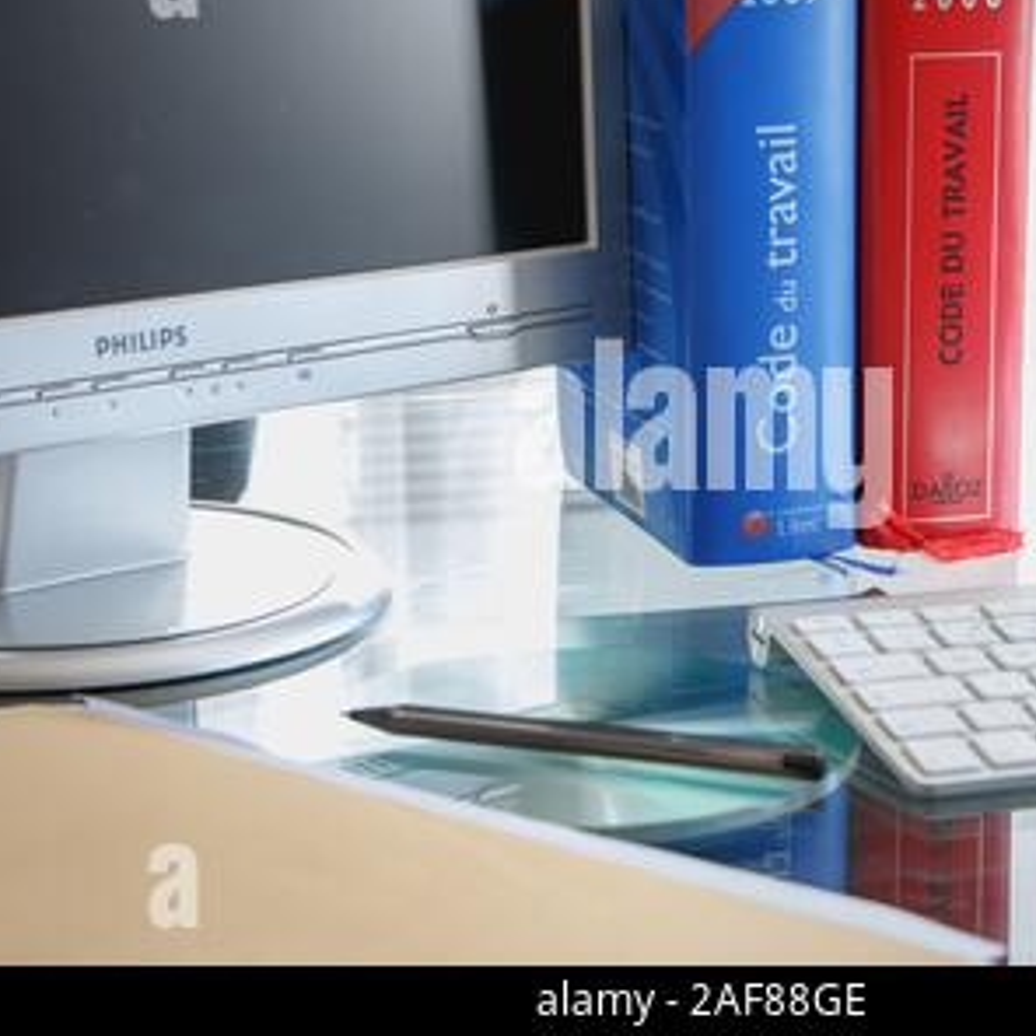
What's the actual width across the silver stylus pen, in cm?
That'd be about 0.7 centimeters.
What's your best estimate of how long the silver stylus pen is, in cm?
around 12.0 centimeters
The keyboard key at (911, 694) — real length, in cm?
Somewhere around 2.7 centimeters.
